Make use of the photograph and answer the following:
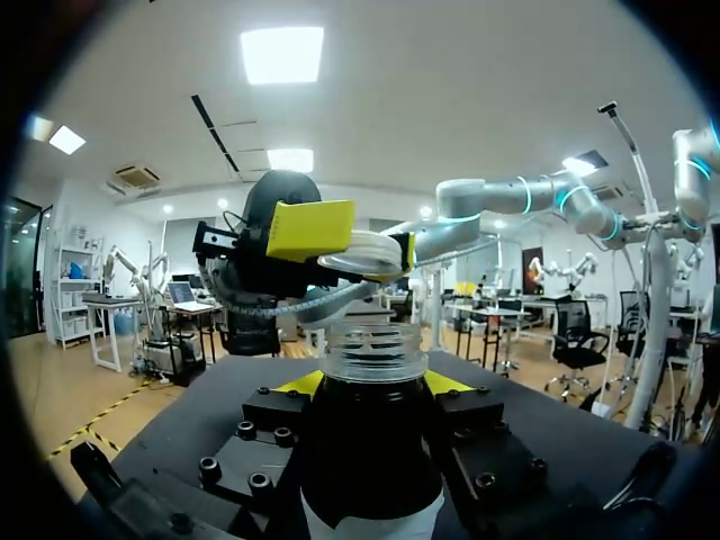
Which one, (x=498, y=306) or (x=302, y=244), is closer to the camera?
(x=302, y=244)

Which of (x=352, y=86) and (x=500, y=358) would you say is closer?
(x=352, y=86)

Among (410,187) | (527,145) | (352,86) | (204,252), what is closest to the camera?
(204,252)

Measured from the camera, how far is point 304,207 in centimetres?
10.6

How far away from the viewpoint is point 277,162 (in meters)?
2.471

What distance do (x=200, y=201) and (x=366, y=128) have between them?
9.882ft

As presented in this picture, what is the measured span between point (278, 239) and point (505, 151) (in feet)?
9.858

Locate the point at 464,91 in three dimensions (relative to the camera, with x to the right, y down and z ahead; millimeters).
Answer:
(777, -1502, 1365)

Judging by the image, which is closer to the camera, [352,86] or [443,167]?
[352,86]

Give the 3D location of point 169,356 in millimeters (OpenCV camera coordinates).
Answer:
(-1898, 747, 1607)

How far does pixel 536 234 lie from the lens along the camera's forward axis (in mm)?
5113

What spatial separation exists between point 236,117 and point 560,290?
6461 millimetres

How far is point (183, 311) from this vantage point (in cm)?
145.6

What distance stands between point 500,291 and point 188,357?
5751 millimetres

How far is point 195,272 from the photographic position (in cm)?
389.2

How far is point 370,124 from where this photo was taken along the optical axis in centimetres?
194.6

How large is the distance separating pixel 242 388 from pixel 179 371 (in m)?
2.208

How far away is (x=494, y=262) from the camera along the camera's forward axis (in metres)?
5.210

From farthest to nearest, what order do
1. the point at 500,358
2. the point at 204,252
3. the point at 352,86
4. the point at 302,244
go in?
the point at 500,358 → the point at 352,86 → the point at 204,252 → the point at 302,244

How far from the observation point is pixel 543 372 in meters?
2.197

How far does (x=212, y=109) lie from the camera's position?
1340 mm

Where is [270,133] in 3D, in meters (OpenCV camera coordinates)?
(-0.973, -1.456, 1.933)

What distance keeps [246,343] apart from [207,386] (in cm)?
153.3
